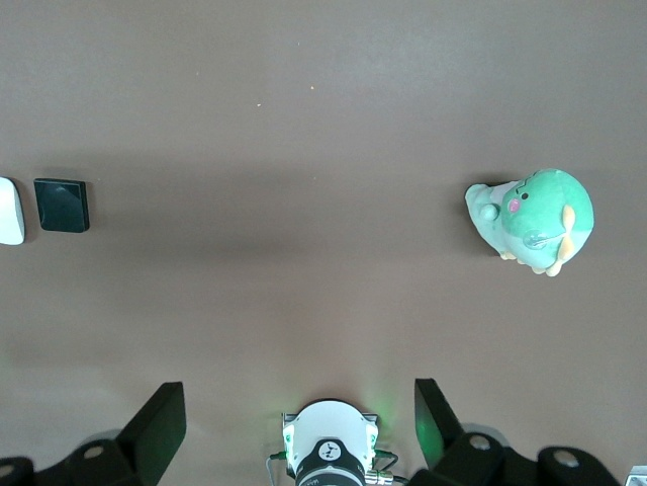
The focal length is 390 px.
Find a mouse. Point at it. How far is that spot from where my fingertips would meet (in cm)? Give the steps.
Where the fingertips would meet: pixel (300, 387), depth ≈ 16.4 cm
Mouse: pixel (12, 222), depth ≈ 63.5 cm
Forward = object depth − fingertip depth = 63.5 − 16.4 = 47.1 cm
Right of the fingertips ≈ -50.3 cm
Down from the fingertips ≈ -9.6 cm
Total distance = √(forward² + right² + down²) = √(47.1² + (-50.3)² + (-9.6)²) = 69.6 cm
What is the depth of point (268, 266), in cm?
67.0
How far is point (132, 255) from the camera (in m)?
0.666
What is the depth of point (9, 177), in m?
0.623
